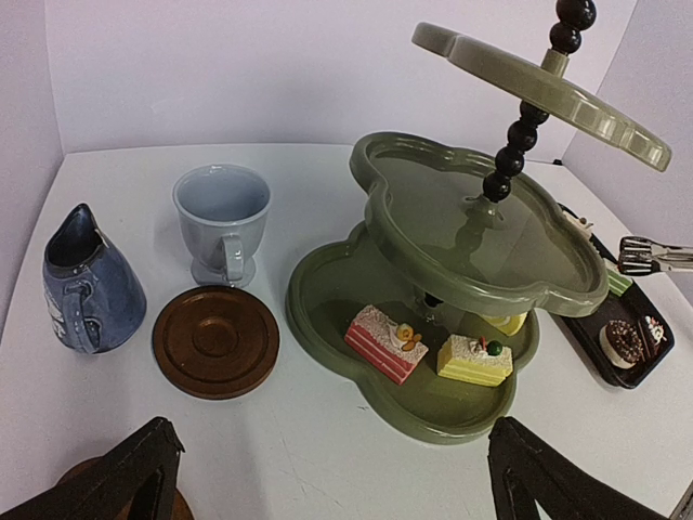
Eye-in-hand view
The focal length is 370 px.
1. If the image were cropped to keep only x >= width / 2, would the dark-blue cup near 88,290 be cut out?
yes
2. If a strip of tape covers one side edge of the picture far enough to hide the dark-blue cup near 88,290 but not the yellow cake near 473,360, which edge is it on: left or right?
left
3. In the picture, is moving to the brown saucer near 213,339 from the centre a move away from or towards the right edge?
away from
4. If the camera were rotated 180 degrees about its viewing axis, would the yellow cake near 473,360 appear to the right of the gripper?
no
